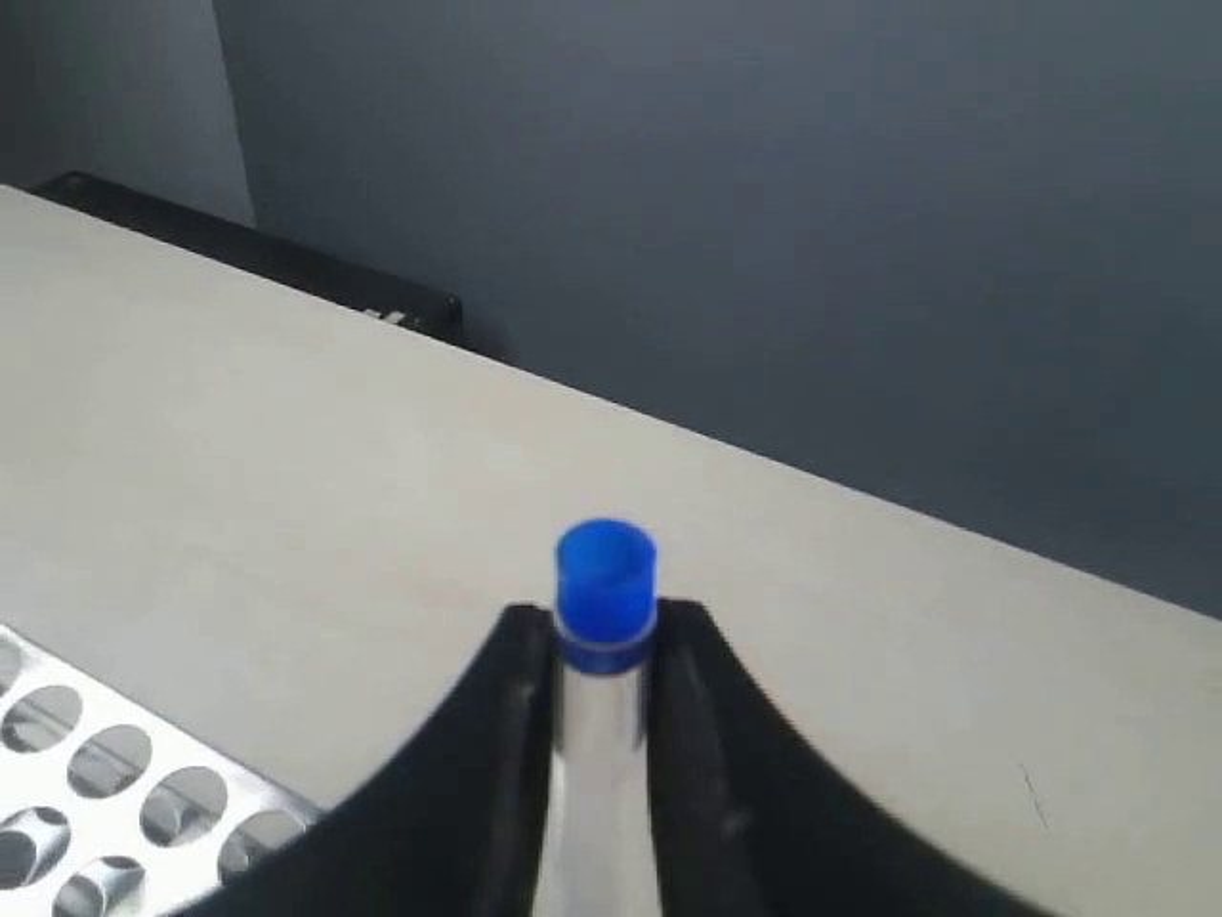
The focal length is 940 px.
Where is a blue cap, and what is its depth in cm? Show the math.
Pixel: (604, 554)
Edge pixels: (606, 520), (606, 652)
Size in the image = 652 - 520 = 132 px
True size ≈ 1.5 cm
Distance = focal length × true size / size in the image = 940 × 1.5 / 132 = 10.7 cm
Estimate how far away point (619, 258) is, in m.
0.836
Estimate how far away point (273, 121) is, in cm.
99.6
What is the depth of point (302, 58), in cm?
92.3
